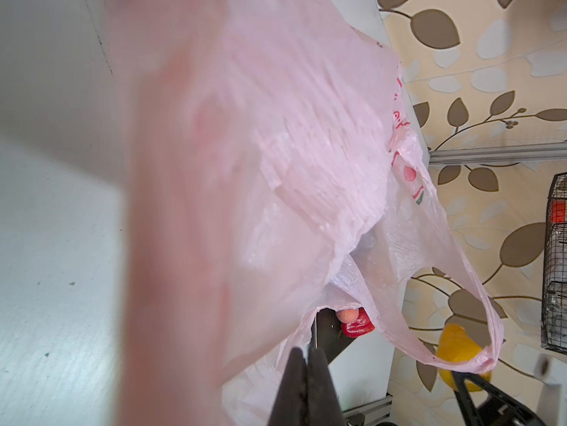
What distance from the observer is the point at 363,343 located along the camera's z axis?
0.54m

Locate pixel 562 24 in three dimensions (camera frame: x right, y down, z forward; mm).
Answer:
(505, -319, 420)

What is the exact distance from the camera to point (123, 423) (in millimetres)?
221

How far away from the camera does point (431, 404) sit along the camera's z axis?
64.6cm

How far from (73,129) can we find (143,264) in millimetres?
101

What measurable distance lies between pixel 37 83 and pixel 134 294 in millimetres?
147

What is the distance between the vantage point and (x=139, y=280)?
221 millimetres

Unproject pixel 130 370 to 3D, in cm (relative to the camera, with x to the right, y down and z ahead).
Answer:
(-12.2, 11.9, 22.1)

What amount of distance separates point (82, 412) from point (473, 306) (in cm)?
82.1

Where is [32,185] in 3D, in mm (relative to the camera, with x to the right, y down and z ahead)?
(-155, -16, 178)

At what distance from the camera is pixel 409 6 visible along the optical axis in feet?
1.63

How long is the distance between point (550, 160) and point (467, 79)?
35.8 centimetres

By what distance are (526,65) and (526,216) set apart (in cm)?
37.2

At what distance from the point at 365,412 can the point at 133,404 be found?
538 mm

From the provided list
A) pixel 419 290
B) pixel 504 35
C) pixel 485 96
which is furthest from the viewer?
pixel 419 290

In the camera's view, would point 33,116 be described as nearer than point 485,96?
Yes

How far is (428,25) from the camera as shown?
0.51 m

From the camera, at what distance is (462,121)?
27.31 inches

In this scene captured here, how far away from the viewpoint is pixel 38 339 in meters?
0.18

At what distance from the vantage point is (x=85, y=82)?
19.4 centimetres

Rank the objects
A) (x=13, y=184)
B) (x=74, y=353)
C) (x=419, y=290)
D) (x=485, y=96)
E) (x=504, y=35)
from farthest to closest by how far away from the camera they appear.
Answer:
(x=419, y=290)
(x=485, y=96)
(x=504, y=35)
(x=74, y=353)
(x=13, y=184)

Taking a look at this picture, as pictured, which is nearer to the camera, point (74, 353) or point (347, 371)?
point (74, 353)

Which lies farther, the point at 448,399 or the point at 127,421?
the point at 448,399
